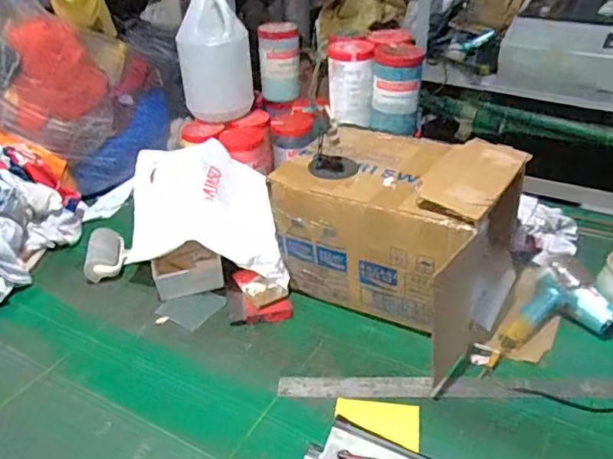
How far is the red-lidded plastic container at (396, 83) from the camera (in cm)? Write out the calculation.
Edges: (400, 43), (390, 133)
Actual size: about 18.4 cm
Size in the image = sqrt((400 - 390)^2 + (133 - 43)^2) = 91 px
Focal length: about 550 px
Distance from the camera = focal length * actual size / size in the image = 550 * 18.4 / 91 = 111.2 cm
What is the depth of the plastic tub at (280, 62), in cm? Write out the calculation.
Edges: (277, 22), (282, 102)
Actual size: about 19.1 cm
Size in the image = sqrt((282 - 277)^2 + (102 - 22)^2) = 80 px
Distance from the camera = focal length * actual size / size in the image = 550 * 19.1 / 80 = 131.3 cm
